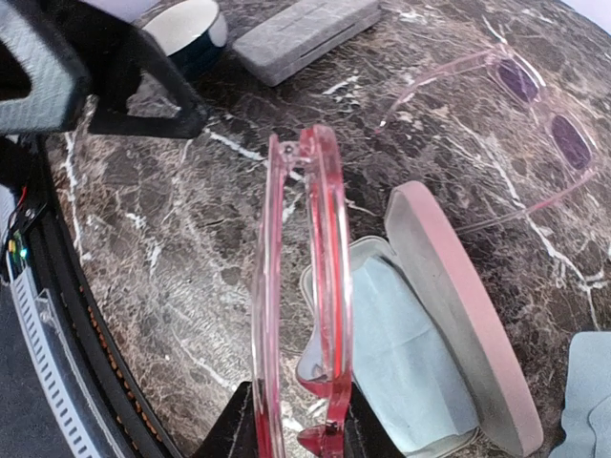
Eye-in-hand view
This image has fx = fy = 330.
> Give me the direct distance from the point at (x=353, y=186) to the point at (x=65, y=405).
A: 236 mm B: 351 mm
B
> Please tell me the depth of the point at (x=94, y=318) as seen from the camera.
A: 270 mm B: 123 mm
A
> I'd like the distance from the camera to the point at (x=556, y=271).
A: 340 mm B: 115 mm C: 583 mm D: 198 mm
D
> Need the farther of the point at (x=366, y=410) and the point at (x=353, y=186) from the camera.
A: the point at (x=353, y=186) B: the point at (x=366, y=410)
A
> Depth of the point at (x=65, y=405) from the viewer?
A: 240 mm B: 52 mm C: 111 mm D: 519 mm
A
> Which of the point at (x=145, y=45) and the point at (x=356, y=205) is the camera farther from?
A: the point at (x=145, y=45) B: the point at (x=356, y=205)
B
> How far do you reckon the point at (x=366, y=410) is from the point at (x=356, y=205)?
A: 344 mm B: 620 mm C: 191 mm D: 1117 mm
C
